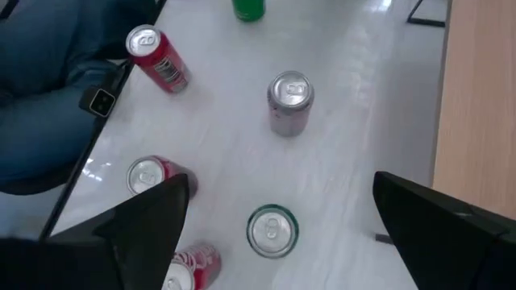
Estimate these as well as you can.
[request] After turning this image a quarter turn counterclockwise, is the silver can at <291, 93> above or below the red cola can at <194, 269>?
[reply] above
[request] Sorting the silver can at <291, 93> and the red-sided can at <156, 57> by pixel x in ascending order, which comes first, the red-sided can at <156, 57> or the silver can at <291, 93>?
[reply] the red-sided can
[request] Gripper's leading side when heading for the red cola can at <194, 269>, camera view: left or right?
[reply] left
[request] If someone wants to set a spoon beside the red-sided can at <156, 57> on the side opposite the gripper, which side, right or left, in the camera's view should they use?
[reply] left
